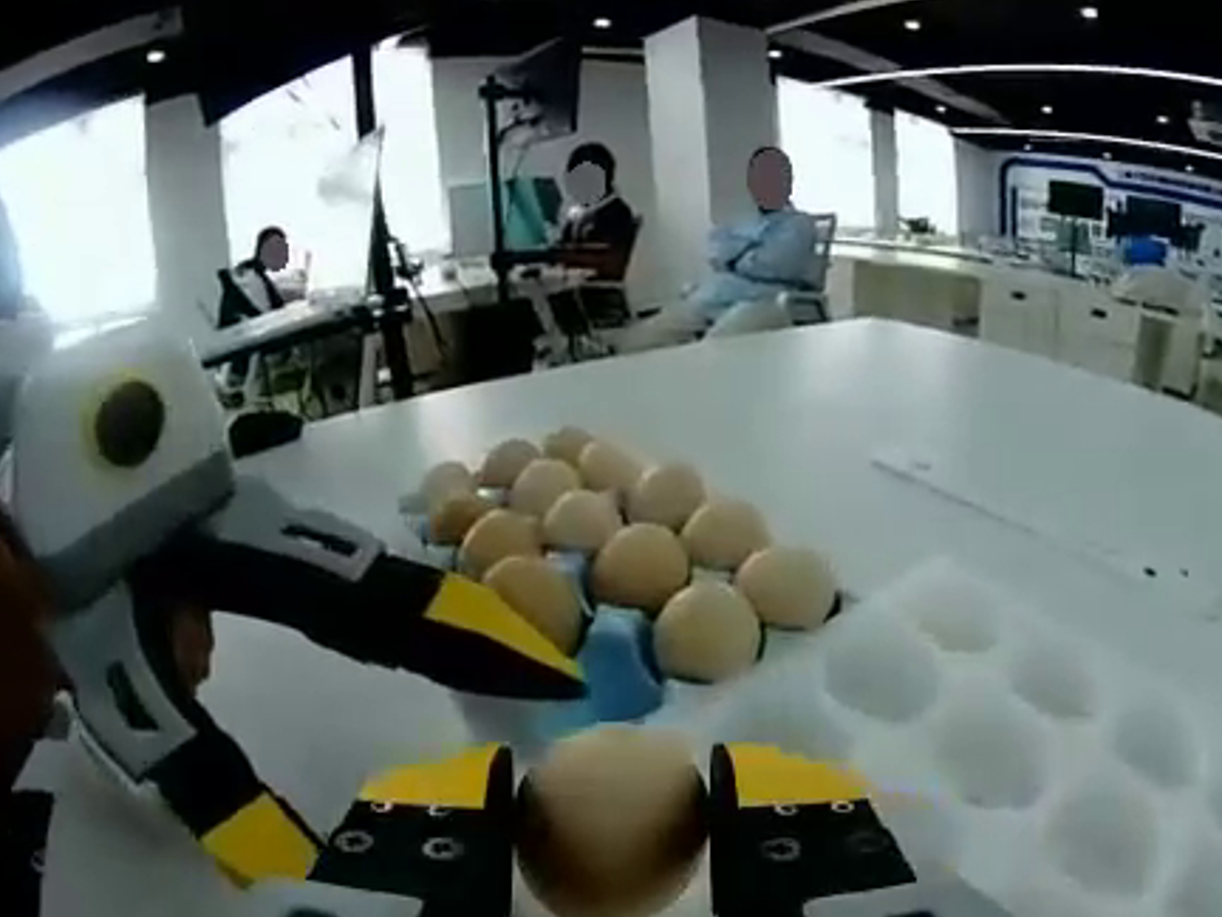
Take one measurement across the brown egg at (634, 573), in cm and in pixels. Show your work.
Real size: about 4.0 cm
Edges: (608, 600), (674, 534)
Apparent size = sqrt((674 - 608)^2 + (600 - 534)^2) = 93 px
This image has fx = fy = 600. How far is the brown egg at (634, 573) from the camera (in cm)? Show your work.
Distance = focal length * real size / apparent size = 600 * 4.0 / 93 = 25.8 cm
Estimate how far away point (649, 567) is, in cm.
25.0
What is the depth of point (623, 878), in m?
0.089
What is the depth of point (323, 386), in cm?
228.4
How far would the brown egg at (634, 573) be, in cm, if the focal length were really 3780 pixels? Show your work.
Distance = focal length * real size / apparent size = 3780 * 4.0 / 93 = 162.6 cm
